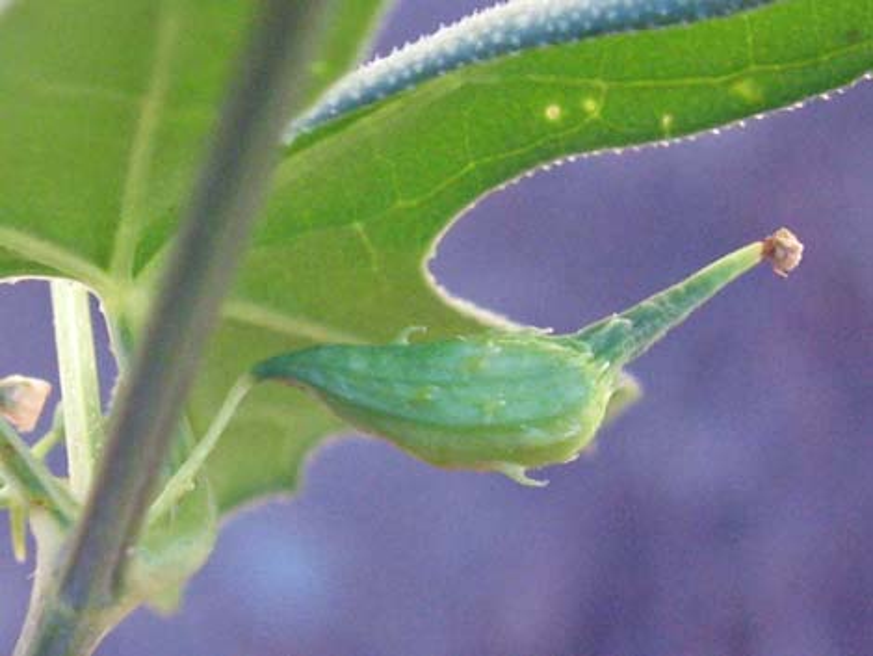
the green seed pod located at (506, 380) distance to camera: 5 centimeters
